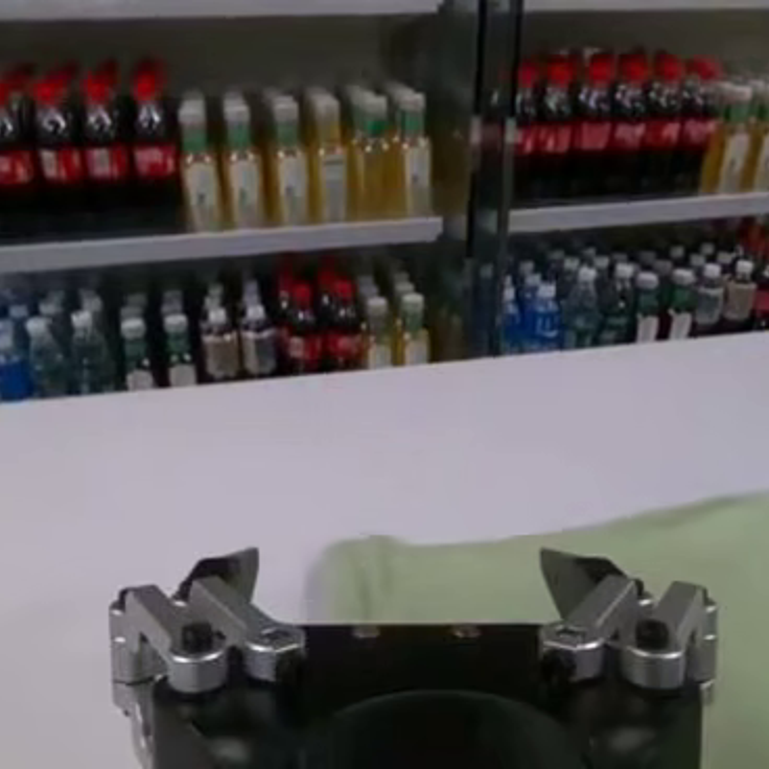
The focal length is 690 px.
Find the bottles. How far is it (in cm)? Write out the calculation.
Location: (207, 174)
Edges: (192, 92), (204, 229)
Apparent size = √((204 − 192)² + (229 − 92)²) = 138 px
Physical size ≈ 22.1 cm
Depth = focal length × physical size / apparent size = 690 × 22.1 / 138 = 110.5 cm
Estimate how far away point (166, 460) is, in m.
0.419
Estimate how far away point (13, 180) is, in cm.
105.0
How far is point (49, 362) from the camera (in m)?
1.164
